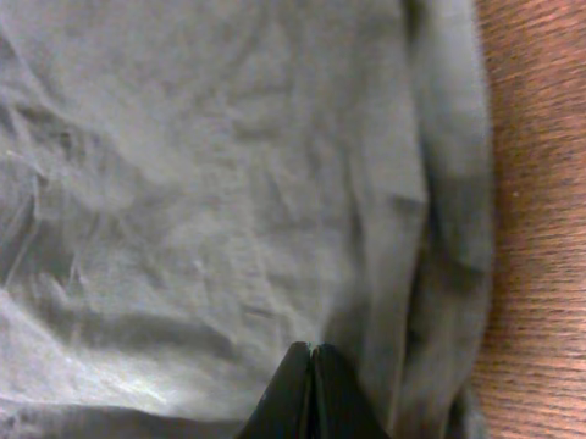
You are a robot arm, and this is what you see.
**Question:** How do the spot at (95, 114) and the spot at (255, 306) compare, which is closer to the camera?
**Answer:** That would be the spot at (255, 306).

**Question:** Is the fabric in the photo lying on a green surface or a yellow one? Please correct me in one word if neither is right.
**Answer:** Brown

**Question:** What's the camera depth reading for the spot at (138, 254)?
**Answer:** The camera is 144 millimetres from the spot at (138, 254).

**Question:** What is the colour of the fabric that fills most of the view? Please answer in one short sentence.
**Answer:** The fabric is grey.

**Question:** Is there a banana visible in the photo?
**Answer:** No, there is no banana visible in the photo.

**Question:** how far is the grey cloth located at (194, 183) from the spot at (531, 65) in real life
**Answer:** Estimated: 95 millimetres.

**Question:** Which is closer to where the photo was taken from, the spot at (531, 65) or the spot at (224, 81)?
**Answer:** The spot at (531, 65) is nearer.

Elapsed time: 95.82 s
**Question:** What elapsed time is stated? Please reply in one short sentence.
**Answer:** The stated elapsed time is 95.82 s.

